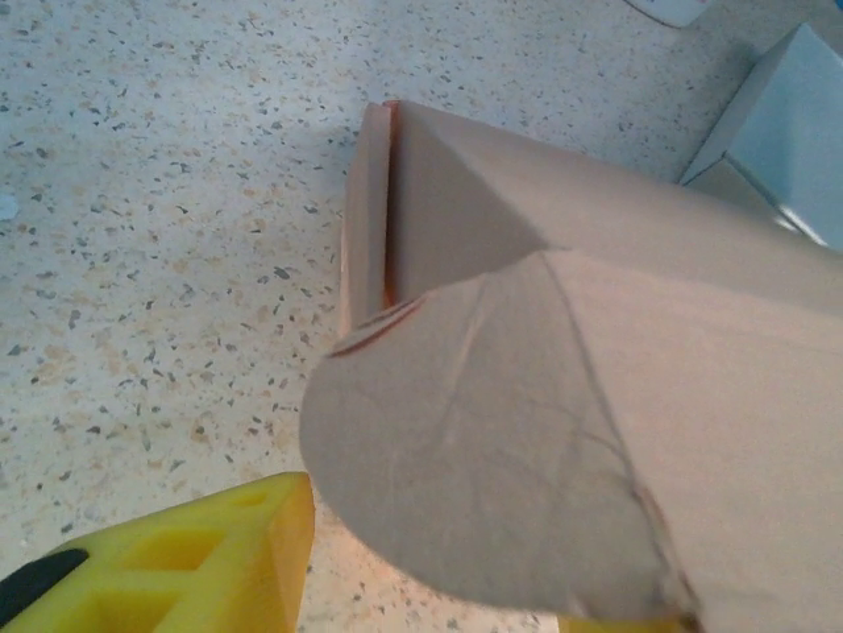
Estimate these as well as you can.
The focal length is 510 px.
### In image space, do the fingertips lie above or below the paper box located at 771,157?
Below

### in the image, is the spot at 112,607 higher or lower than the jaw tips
Lower

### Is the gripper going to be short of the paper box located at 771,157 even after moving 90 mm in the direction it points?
Yes

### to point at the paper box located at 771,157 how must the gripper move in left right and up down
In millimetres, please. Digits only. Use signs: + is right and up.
(159, 31)

